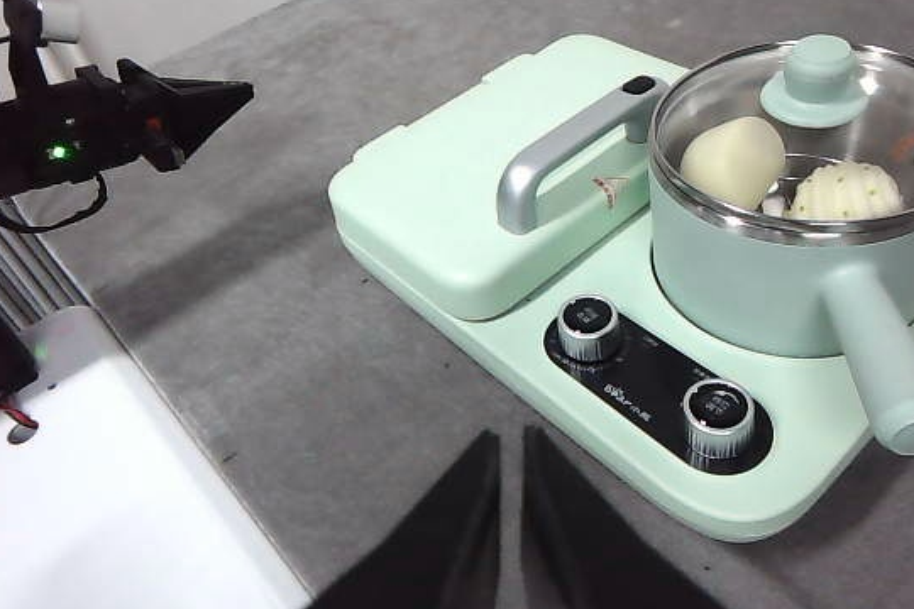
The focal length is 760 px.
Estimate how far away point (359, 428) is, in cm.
47.0
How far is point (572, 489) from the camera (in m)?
0.099
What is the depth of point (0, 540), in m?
0.448
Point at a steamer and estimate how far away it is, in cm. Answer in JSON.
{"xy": [784, 266], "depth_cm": 35.3}
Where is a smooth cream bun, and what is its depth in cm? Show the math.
Location: (732, 161)
Opposite edges: (697, 137), (777, 177)
Size in the image = √((777 − 697)² + (177 − 137)²) = 89 px
Real size ≈ 4.9 cm
Depth = focal length × real size ÷ size in the image = 760 × 4.9 ÷ 89 = 41.8 cm
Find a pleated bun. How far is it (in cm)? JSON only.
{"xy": [843, 190], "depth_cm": 38.1}
